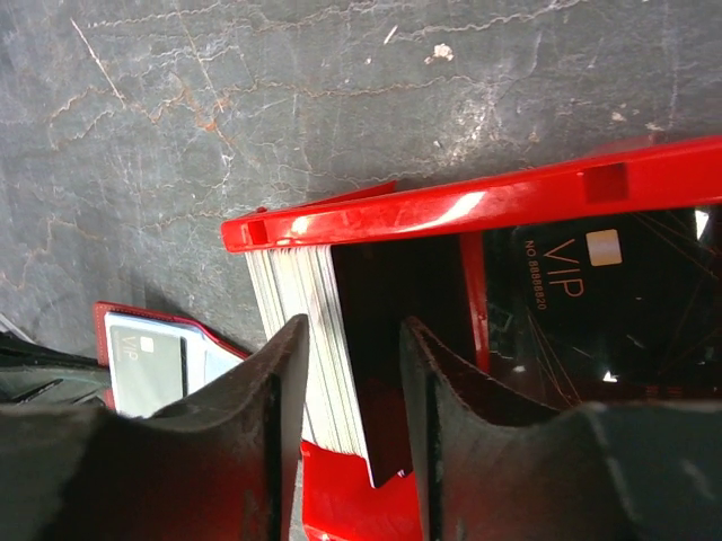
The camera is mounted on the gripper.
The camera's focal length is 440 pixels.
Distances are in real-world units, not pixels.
The distance separating the spot at pixel (412, 407) and the spot at pixel (634, 283) is roughly 8.0 cm.
The distance separating the spot at pixel (293, 168) and the spot at pixel (311, 49) is roughly 5.4 cm.
The distance separating the spot at pixel (554, 372) and the spot at pixel (96, 189) is roughly 32.5 cm.
The spot at pixel (311, 49) sits 19.1 cm from the camera.
The spot at pixel (554, 372) has a depth from the camera of 15.6 cm.
The distance from the camera to the spot at pixel (96, 189) minus the distance to the spot at pixel (293, 168) comes out to 10.6 cm.
The depth of the spot at pixel (634, 283) is 13.5 cm.
The camera depth at the spot at pixel (412, 407) is 11.7 cm.
